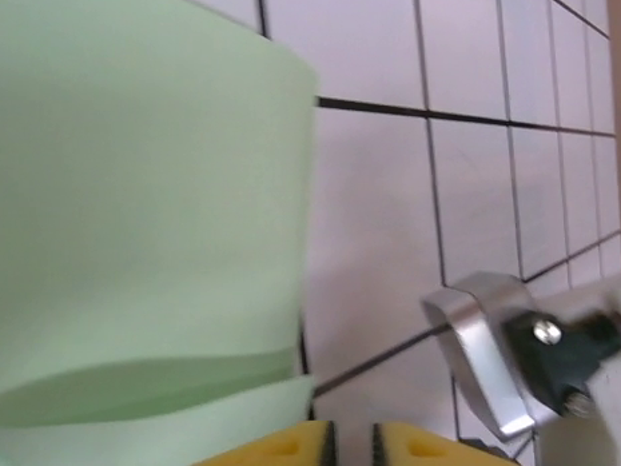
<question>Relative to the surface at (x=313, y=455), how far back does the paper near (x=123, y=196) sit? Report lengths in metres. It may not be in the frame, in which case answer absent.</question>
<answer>0.059 m</answer>
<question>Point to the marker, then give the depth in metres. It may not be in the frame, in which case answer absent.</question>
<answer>absent</answer>
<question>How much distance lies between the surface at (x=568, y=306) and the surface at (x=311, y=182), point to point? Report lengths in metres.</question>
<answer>0.093 m</answer>
